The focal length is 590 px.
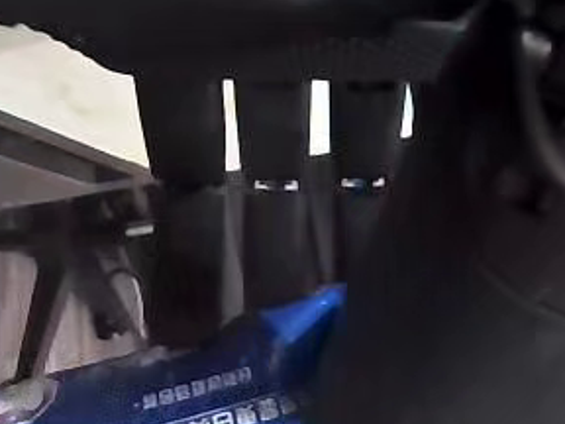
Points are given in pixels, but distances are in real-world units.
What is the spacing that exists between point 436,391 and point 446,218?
0.021 meters

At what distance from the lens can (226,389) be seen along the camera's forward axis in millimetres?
113

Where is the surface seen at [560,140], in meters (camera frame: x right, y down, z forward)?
(0.024, -0.006, 0.050)

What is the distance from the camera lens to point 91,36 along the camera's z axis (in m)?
0.068

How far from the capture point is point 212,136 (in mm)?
121

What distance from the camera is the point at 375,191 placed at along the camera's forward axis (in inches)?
5.06

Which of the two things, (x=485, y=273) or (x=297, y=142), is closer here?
(x=485, y=273)

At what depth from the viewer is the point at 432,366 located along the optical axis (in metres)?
0.062

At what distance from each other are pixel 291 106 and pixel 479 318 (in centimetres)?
7.8

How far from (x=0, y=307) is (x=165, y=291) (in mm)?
1053

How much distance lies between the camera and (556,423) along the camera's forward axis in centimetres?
6.0

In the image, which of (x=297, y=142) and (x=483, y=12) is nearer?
(x=483, y=12)

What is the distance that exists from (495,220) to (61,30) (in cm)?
4.8

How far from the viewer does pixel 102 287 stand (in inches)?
42.31

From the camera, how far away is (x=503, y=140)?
0.165 feet

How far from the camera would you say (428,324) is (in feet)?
0.199

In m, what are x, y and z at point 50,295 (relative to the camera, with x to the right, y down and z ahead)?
(-0.365, 0.135, 0.986)

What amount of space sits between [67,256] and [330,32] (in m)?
0.971

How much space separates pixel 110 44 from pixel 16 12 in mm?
11

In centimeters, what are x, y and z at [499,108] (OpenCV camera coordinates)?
(1.9, -0.9, 5.2)

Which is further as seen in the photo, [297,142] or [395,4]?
[297,142]
